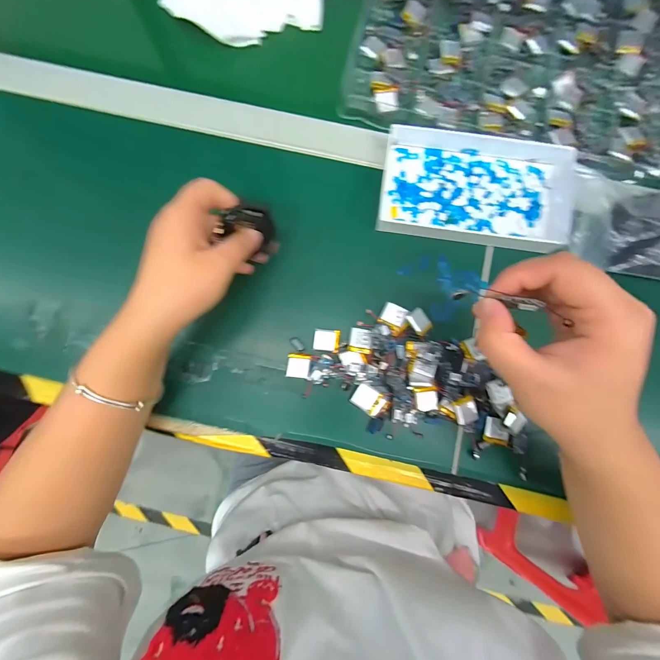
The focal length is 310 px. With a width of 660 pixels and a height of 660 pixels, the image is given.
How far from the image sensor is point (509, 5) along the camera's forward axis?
1.158 ft

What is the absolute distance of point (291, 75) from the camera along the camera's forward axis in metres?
0.395

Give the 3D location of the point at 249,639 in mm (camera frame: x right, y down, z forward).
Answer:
(-46, 175, 178)

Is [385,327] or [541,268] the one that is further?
[385,327]

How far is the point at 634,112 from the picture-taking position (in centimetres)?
33.6

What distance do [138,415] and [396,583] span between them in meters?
0.232

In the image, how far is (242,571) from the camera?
23.7 cm

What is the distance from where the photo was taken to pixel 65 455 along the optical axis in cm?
21.5

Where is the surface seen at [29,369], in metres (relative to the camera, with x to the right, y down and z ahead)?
(-0.282, 0.037, 0.294)

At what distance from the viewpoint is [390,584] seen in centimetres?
22.4

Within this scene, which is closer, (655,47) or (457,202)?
(457,202)

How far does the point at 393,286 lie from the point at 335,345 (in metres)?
0.085

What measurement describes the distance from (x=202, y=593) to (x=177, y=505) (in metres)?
0.966

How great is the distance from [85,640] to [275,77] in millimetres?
555

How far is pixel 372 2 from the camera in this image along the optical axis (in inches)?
13.56

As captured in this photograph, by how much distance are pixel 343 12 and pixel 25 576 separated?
1.854ft

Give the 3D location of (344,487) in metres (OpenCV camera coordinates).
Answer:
(0.016, 0.180, 0.362)

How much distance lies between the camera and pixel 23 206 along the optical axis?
0.469 meters

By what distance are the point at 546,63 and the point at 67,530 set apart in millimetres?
631

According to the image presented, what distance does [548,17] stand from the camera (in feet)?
1.159

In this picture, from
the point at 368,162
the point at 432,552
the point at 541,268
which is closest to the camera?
the point at 541,268

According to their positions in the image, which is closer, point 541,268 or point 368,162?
point 541,268

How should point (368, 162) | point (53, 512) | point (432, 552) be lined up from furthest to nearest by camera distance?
1. point (368, 162)
2. point (432, 552)
3. point (53, 512)
